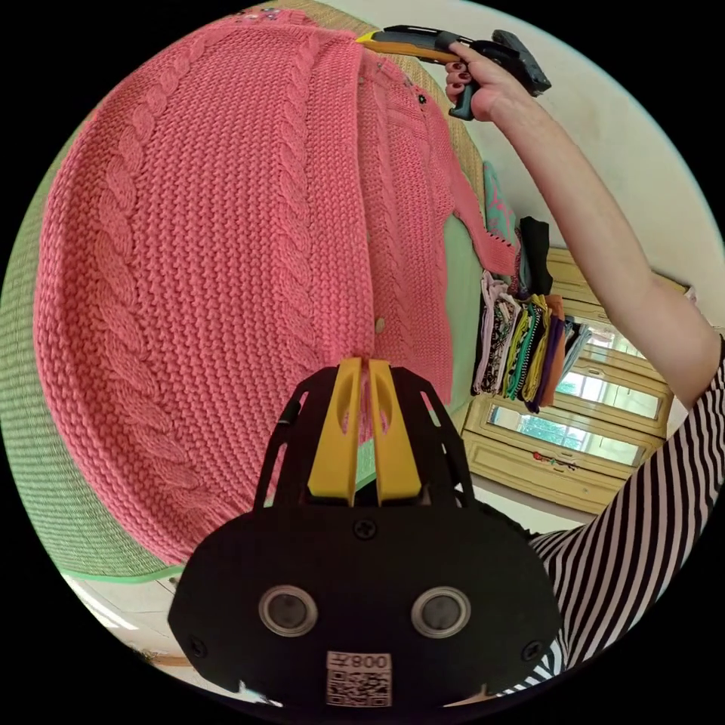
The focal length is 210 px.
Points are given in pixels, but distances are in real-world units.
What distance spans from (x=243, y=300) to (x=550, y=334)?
68.5cm

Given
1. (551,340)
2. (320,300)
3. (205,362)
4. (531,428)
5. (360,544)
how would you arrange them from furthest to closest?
(531,428)
(551,340)
(320,300)
(205,362)
(360,544)

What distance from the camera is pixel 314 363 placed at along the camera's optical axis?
0.513 ft

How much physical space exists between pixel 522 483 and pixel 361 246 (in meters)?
1.635

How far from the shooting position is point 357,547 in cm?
4.2

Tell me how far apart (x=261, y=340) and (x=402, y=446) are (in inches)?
4.13

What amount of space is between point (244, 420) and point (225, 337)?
54mm

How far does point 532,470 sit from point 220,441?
1601 millimetres

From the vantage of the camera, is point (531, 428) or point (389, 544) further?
point (531, 428)

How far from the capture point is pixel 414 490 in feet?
0.201

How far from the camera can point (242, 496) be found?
12.4 centimetres

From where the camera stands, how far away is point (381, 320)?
8.10 inches

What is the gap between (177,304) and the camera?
8.3 cm

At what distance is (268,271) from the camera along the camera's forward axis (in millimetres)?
119

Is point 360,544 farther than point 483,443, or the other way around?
point 483,443

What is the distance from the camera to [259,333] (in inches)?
4.88

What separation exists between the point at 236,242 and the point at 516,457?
156.7cm

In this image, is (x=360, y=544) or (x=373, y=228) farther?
(x=373, y=228)

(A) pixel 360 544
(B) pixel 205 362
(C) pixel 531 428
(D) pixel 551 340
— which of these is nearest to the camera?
(A) pixel 360 544

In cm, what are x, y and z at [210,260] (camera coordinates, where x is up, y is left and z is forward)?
(6.0, 8.5, 9.0)

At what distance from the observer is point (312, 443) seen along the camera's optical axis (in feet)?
0.249

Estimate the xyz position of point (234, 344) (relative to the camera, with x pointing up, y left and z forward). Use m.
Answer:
(0.014, 0.078, 0.113)

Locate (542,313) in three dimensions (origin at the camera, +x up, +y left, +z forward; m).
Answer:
(0.159, -0.506, 0.468)
